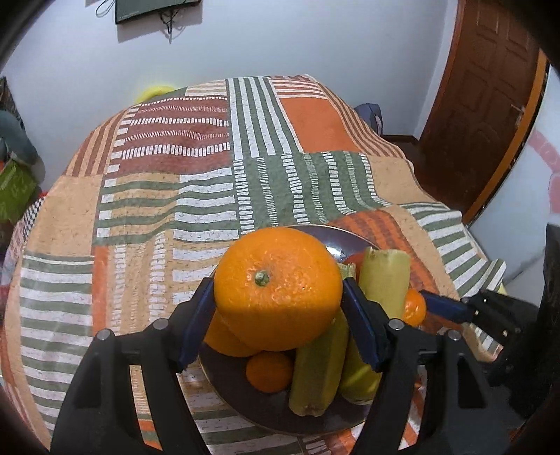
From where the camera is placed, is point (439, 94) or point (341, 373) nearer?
point (341, 373)

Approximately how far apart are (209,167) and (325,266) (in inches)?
9.68

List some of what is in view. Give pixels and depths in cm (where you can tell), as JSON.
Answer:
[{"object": "brown door", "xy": [480, 105]}, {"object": "small mandarin", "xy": [270, 372], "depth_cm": 12.2}, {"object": "patchwork striped cloth", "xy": [196, 196], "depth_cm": 25.6}, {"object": "dark purple plate", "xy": [273, 410], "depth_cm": 11.7}]

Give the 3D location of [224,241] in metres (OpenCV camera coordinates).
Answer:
(-0.063, 0.017, 0.233)

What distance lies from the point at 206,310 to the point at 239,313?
0.016 meters

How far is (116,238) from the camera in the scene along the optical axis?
202mm

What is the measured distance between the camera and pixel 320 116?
0.373 metres

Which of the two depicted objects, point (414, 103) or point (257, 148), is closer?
point (257, 148)

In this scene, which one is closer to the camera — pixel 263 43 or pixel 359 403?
pixel 359 403

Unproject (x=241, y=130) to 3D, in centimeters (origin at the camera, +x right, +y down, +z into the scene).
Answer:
(-6.4, -15.6, 32.5)

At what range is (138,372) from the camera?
12.3 centimetres

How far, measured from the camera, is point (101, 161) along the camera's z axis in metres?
0.228

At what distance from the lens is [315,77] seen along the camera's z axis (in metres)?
1.039

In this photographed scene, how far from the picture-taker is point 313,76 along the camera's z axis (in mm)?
1024

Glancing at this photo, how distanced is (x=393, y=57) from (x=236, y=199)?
5.290 feet

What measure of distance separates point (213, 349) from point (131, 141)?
0.304 m

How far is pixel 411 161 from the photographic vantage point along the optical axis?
5.148 feet

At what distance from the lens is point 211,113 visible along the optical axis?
1.093 feet
